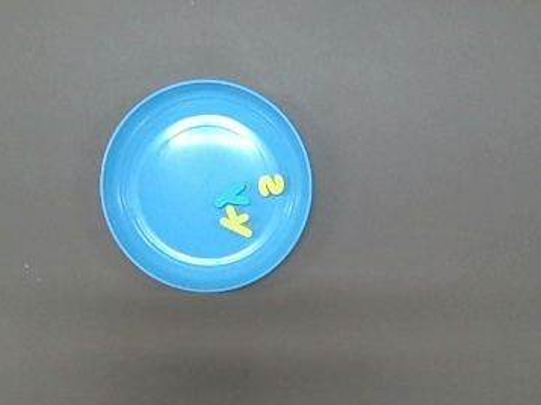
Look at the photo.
1. Would a 300 millimeters slot accommodate the blue plate at pixel x=204, y=180 widthwise? (yes/no)
yes
